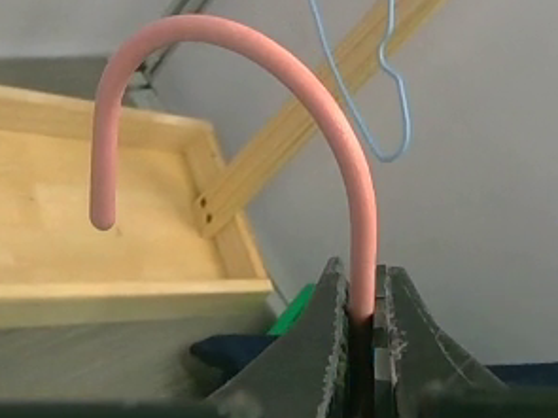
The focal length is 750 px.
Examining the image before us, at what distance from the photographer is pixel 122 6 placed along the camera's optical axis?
36.33 inches

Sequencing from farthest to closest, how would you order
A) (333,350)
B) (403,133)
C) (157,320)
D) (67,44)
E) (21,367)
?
(67,44) > (403,133) > (157,320) > (21,367) > (333,350)

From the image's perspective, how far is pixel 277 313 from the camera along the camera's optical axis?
0.891 metres

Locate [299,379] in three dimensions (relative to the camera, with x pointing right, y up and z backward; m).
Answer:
(0.003, -0.020, -0.088)

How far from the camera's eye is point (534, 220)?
2.476 feet

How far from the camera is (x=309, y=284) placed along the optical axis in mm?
948

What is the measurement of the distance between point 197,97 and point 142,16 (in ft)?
0.407

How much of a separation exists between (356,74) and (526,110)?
18.5 centimetres

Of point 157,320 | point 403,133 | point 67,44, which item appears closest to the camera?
point 157,320

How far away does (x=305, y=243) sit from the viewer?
3.105ft

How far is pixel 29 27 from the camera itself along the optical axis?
866 millimetres

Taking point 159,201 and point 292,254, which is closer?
point 159,201

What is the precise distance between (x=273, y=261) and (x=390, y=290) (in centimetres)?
85.4

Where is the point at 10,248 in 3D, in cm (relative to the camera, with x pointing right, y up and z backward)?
(-24.2, -3.5, -71.9)

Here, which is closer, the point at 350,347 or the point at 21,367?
the point at 350,347

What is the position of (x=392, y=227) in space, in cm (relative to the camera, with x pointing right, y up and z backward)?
(13.4, -2.2, -86.2)

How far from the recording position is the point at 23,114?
0.789 metres

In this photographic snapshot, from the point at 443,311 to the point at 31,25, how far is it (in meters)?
0.565

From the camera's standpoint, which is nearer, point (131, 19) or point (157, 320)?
point (157, 320)

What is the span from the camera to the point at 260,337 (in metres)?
0.772

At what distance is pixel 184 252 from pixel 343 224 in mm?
194

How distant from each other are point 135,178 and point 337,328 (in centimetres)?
77.6

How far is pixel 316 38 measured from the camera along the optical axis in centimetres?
87.8
